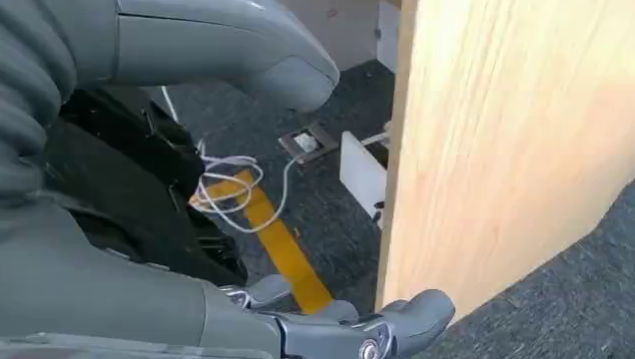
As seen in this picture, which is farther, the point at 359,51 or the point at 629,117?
the point at 359,51

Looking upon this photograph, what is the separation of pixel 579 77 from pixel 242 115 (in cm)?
93.8

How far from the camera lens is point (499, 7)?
291 mm

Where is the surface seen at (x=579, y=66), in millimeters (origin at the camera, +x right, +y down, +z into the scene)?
(255, -110, 407)

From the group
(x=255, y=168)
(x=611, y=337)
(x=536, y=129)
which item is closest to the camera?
(x=536, y=129)

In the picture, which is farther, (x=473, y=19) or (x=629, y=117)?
(x=629, y=117)

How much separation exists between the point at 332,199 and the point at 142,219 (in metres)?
0.723

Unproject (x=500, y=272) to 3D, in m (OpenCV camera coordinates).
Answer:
(0.322, 0.164, 0.739)

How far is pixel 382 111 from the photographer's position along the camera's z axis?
125.8 centimetres

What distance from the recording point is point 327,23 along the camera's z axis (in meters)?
1.260

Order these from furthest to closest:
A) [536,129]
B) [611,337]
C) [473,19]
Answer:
1. [611,337]
2. [536,129]
3. [473,19]

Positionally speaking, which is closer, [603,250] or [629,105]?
[629,105]

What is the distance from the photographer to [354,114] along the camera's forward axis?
4.087 feet

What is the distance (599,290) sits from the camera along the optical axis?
0.844 m

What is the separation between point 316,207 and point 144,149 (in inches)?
23.12

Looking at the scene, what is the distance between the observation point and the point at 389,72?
55.64 inches

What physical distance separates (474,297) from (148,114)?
0.614m

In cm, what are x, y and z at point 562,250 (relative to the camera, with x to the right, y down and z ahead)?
(52.9, 15.4, 89.9)

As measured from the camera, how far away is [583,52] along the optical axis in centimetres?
39.5

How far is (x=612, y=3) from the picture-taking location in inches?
14.39

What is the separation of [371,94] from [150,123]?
0.946 meters

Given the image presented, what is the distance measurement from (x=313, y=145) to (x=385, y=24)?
492 mm

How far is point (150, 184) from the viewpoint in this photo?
366 mm
